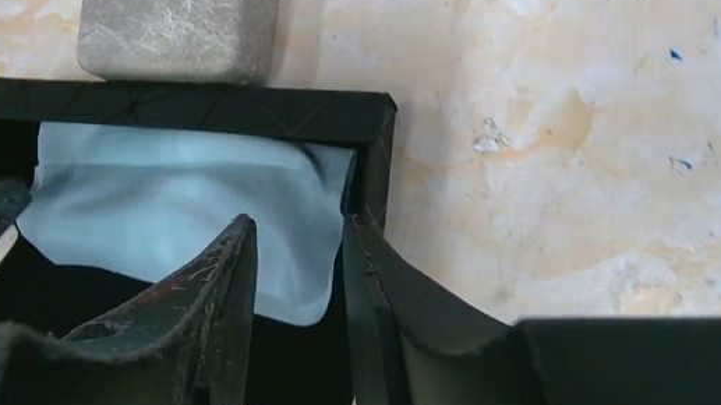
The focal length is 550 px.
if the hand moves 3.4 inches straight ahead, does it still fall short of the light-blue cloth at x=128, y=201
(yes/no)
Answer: No.
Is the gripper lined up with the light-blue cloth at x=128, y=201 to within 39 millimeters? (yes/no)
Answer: No.
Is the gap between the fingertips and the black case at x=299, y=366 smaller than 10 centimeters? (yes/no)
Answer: Yes.
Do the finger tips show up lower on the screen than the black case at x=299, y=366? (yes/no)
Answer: No.
